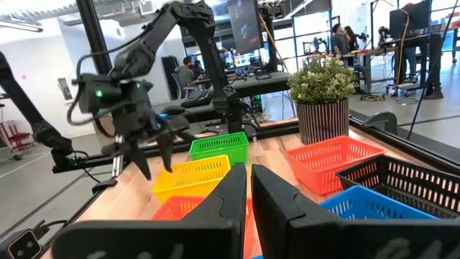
Question: Which way to the blue basket near (358, 203) from the tool tip, left or right?
Answer: Easy: right.

Question: left or right of the jaws: the orange basket near (318, 159)
Answer: My answer: right.

Question: What's the remaining forward stroke to the black basket near (424, 187)? A rough figure will do.
Answer: 20cm more.

Question: For the fingers to point straight at the black basket near (424, 187), how much horizontal and vertical travel is needed? A rough figure will do.
Answer: Adjust 28cm right and 15cm down.

Question: how far ahead along the gripper direction is the orange basket near (318, 159)
A rough figure will do.
Answer: About 35cm along the axis.

Question: How far is it, along the gripper's heading, from the fingertips to the blue basket near (358, 203)? A rough figure will do.
Answer: Around 17cm forward.

